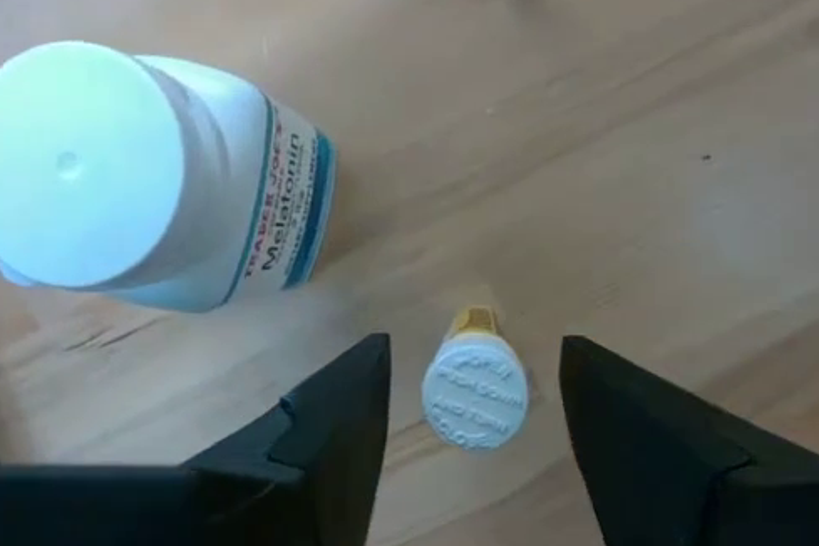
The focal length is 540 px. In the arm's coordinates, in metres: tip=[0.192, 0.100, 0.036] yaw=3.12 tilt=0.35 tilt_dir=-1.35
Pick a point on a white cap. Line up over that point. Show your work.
White cap: at (473, 392)
Where the gripper would land: (486, 362)
Gap right in the image ~ -0.002 m
Gap up in the image ~ -0.005 m
Image right, in the arm's axes = (cos(yaw), sin(yaw)) = (cos(3.12), sin(3.12)) = (-1.000, 0.022)
Image up, in the arm's axes = (-sin(yaw), cos(yaw)) = (-0.022, -1.000)
Move = gap right * image right + gap up * image up = -0.002 * (-1.000, 0.022) + (-0.005) * (-0.022, -1.000) = (0.002, 0.005) m
New position = tip + move = (0.192, 0.100) + (0.002, 0.005) = (0.194, 0.105) m
Length of the move = sqrt(0.002**2 + 0.005**2) = 0.005 m
Lined up already (within 0.02 m)? 0.005 < 0.02, so yes
